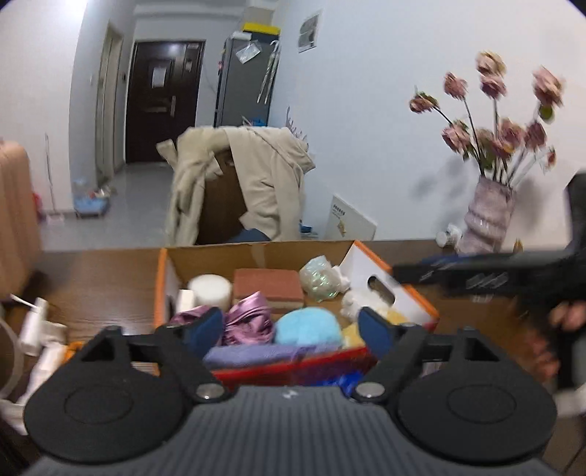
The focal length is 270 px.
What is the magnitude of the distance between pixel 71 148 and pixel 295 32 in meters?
2.30

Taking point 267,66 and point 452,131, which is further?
point 267,66

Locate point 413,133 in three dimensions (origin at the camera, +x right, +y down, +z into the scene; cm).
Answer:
(48.2, -43.6, 94.3)

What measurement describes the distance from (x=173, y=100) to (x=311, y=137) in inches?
121.66

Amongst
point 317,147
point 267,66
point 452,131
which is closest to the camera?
point 452,131

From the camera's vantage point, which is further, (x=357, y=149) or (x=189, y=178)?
(x=357, y=149)

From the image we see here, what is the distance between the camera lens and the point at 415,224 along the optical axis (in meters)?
0.98

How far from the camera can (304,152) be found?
1.01 m

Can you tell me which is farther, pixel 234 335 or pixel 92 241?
pixel 92 241

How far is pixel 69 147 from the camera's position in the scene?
1.72 meters

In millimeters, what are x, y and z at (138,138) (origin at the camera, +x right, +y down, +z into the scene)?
(-2449, -1690, 3652)

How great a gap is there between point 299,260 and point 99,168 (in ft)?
11.37

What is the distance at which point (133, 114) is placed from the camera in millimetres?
3434

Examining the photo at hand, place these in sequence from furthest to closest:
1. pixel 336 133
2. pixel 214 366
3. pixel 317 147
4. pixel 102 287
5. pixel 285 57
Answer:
1. pixel 285 57
2. pixel 317 147
3. pixel 336 133
4. pixel 102 287
5. pixel 214 366

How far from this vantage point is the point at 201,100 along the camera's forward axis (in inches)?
147.63

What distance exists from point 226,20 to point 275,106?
2.42 m

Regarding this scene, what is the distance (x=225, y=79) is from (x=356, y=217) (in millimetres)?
2084

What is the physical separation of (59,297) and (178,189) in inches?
25.21

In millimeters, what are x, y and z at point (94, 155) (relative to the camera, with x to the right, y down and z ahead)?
(-2253, -1011, 2413)

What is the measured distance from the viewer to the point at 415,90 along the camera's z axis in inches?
35.00

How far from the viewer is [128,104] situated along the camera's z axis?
3.33 m

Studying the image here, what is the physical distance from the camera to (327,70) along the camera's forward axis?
1.51m

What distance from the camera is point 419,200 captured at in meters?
0.96
